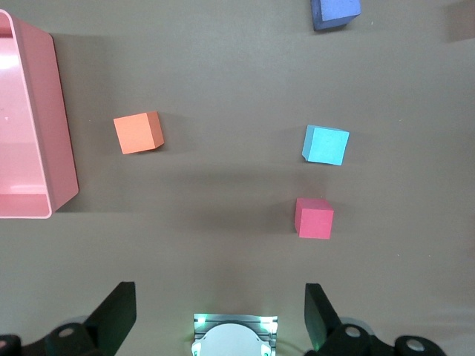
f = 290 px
From the wrist camera's point of view, how high or low is the block at column 139, row 131 relative to the gripper's aim?
Answer:
11.8 centimetres up.
Give me the range from the camera to the block at column 139, row 131.
Answer:
49.1 centimetres.
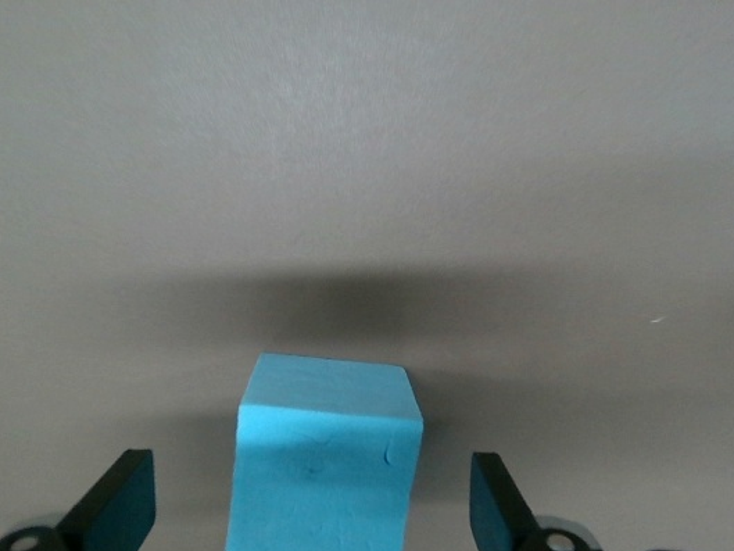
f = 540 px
From the wrist camera's point of view, how high or low is the block at column 330, row 429 relative to the gripper's aim?
Answer:
0.7 centimetres up.
Give me the range from the camera to the block at column 330, row 429.
Answer:
17.5 centimetres.
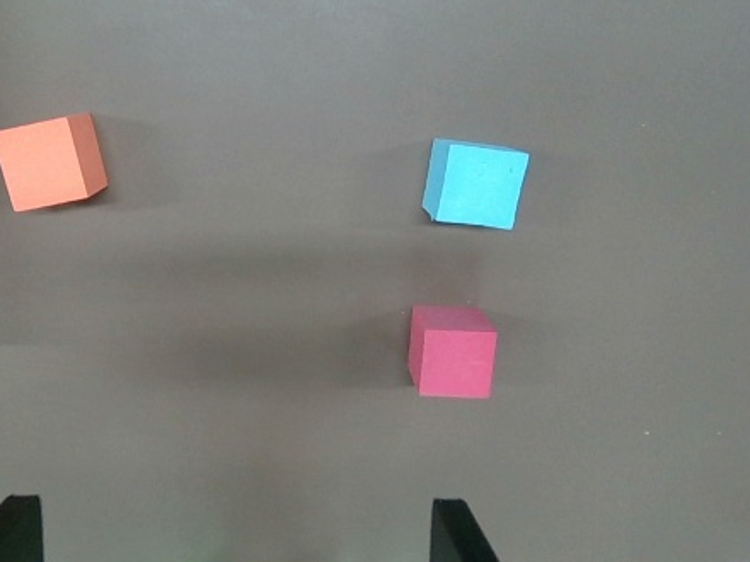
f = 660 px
From the wrist camera's point of view, how high or low is the block at column 50, row 159 relative to the gripper's aim?
Answer:
11.2 centimetres up.
Give me the range from the camera to the block at column 50, row 159.
Answer:
49.5 centimetres.
